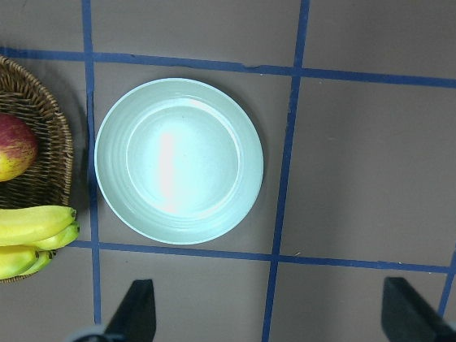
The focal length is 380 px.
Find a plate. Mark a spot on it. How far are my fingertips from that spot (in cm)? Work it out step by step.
Where the fingertips would meet: at (268, 286), depth ≈ 15.9 cm
Plate: at (179, 154), depth ≈ 45.8 cm
Forward = object depth − fingertip depth = 45.8 − 15.9 = 29.9 cm
Right of the fingertips ≈ -8.5 cm
Down from the fingertips ≈ -8.6 cm
Total distance = √(forward² + right² + down²) = √(29.9² + (-8.5)² + (-8.6)²) = 32.3 cm
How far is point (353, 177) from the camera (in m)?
0.471
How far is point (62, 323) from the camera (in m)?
0.541
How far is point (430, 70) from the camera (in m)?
0.433
